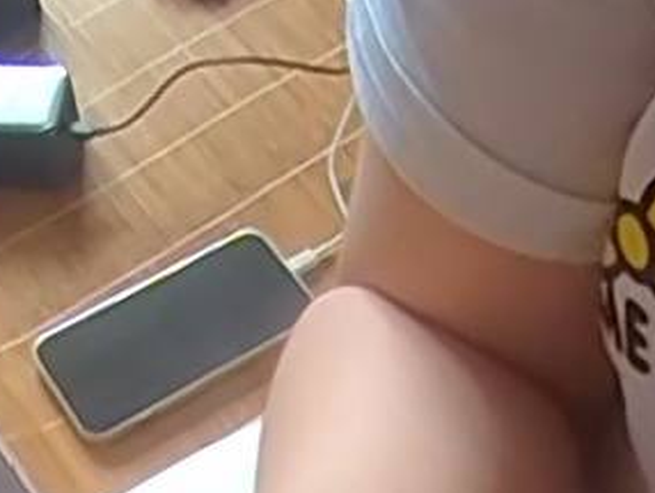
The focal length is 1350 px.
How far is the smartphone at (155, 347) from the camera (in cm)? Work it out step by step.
Opposite edges: (54, 398), (292, 269)
Actual size across the view: about 14.8 cm
Apparent size = sqrt((292 - 54)^2 + (398 - 269)^2) = 271 px
Distance from the camera = focal length * actual size / apparent size = 1350 * 14.8 / 271 = 73.7 cm
